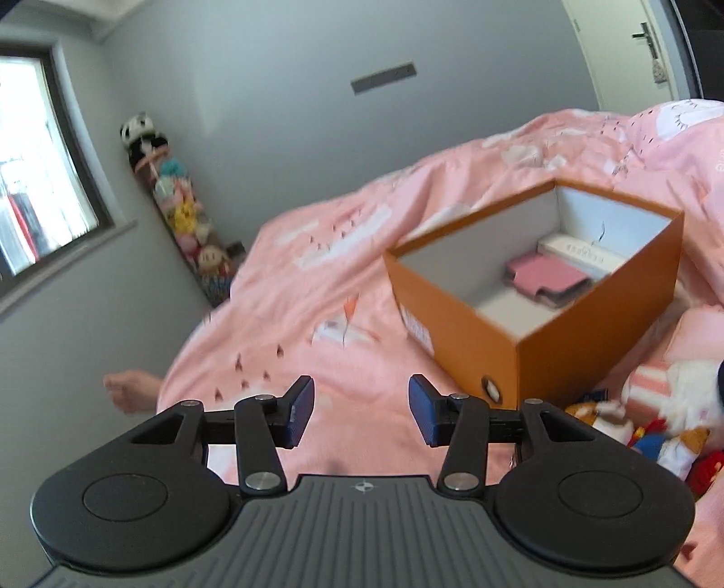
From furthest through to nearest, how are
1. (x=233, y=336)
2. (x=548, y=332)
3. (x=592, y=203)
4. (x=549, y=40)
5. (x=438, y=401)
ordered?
(x=549, y=40) > (x=233, y=336) > (x=592, y=203) > (x=548, y=332) > (x=438, y=401)

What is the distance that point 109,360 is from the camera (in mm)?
1122

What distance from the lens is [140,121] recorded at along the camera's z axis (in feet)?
4.517

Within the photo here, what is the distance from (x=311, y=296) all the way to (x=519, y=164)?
479 mm

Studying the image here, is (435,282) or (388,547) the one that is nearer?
(388,547)

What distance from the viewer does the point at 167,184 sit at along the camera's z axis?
1550 mm

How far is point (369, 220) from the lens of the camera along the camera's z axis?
0.598 meters

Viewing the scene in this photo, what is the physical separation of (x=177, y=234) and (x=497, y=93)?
204.8 cm

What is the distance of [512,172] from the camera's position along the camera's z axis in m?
0.540

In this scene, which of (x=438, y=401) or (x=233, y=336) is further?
(x=233, y=336)

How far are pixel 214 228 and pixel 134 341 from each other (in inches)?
34.62

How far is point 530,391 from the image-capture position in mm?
175

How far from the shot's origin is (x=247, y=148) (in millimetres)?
1700

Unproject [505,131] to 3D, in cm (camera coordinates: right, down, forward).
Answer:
(86.4, -104.1, 173.2)

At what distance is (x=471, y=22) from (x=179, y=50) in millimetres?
1736

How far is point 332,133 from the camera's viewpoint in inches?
67.00

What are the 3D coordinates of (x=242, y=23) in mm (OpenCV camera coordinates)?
(-686, -1593, 1338)

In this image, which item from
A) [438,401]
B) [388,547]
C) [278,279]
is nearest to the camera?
[388,547]

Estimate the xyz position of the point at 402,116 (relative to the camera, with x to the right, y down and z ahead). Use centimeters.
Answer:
(22.4, -104.2, 167.9)

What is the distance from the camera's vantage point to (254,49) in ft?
4.698

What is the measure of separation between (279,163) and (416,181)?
140.2 centimetres

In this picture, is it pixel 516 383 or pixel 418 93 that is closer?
pixel 516 383

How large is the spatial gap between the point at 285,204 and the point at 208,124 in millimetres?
693
